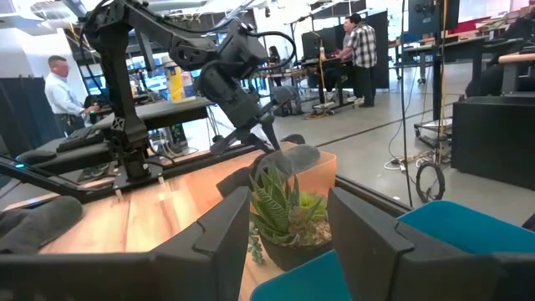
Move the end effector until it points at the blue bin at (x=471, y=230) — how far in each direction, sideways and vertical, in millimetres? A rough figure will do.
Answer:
right 204 millimetres, then down 120 millimetres
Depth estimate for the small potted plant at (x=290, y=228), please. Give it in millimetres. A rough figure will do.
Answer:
299 millimetres
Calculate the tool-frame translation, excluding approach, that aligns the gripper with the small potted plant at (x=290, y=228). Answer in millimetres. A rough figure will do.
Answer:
right 16 millimetres, then down 128 millimetres
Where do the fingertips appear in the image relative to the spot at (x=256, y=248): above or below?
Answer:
above
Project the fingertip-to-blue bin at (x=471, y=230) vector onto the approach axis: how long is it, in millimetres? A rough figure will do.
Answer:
140 millimetres
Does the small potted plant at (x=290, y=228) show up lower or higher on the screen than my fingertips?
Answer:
lower
